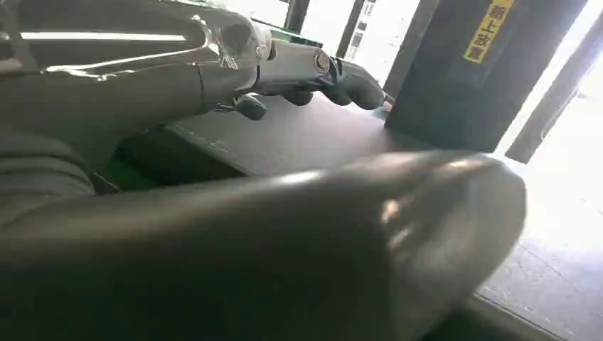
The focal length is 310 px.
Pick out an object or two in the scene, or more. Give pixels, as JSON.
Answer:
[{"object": "table", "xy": [298, 134]}]

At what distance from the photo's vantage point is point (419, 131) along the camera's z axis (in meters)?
0.40
